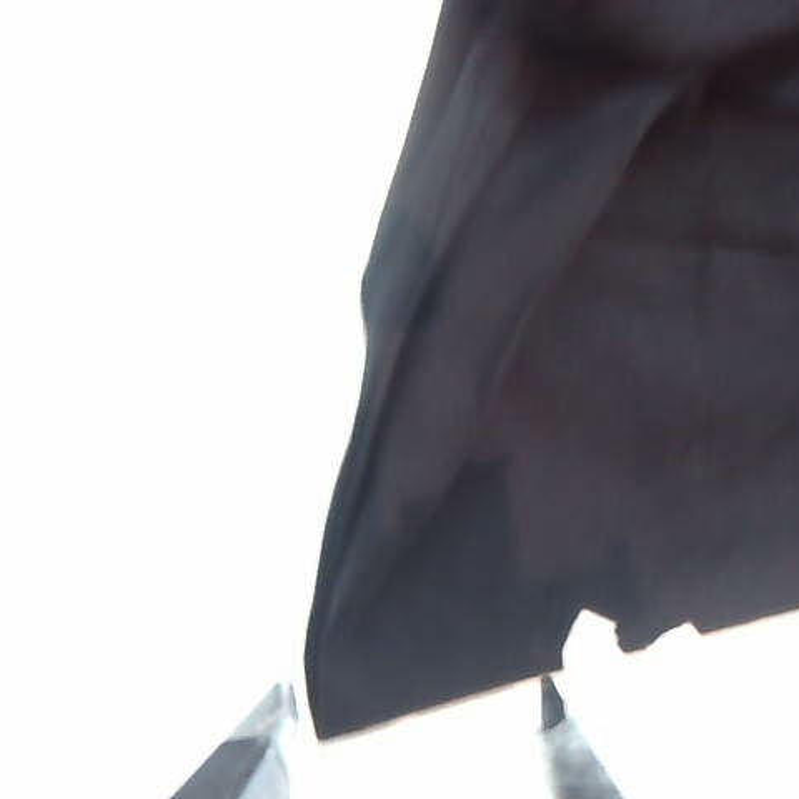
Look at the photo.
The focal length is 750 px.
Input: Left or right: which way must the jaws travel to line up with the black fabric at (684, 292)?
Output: right
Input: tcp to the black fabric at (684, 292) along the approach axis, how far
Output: 163 millimeters
